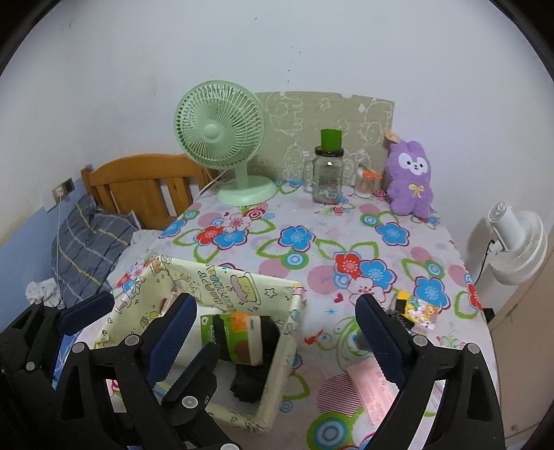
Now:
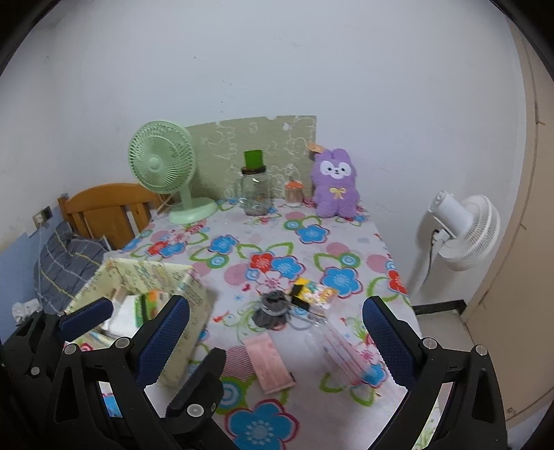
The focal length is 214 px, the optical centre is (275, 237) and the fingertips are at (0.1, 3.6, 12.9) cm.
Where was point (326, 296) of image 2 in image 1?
[429, 314]
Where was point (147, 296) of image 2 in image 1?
[227, 320]
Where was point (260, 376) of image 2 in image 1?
[369, 409]
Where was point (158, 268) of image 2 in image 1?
[240, 280]
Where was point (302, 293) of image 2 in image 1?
[406, 310]
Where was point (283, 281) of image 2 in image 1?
[376, 292]
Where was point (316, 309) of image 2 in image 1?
[420, 329]
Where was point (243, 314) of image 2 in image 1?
[340, 333]
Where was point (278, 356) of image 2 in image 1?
[387, 385]
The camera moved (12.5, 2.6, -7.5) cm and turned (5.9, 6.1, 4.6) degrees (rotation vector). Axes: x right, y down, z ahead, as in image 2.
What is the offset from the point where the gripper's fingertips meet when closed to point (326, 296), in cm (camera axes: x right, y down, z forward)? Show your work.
Match in image 1: (429, 314)
Lens distortion: too large to triangulate
Depth by eye ≈ 32.0 cm
Right of the camera ≈ 8.1 cm
Down from the camera ≈ 9.2 cm
Offset = (right, down, depth) - fingertips = (8.1, 9.2, 32.0) - (0.1, 3.6, 12.9) = (8.0, 5.6, 19.1) cm
If I closed now, would that point be between the fingertips? no
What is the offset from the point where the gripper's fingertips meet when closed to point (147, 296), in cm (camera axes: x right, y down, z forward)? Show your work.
Match in image 1: (227, 320)
Lens distortion: too large to triangulate
Depth by eye ≈ 26.4 cm
Right of the camera ≈ -18.8 cm
Down from the camera ≈ 8.6 cm
Offset = (right, down, depth) - fingertips = (-18.8, 8.6, 26.4) - (0.1, 3.6, 12.9) = (-18.9, 5.0, 13.5) cm
If I closed now, would that point be between the fingertips? no
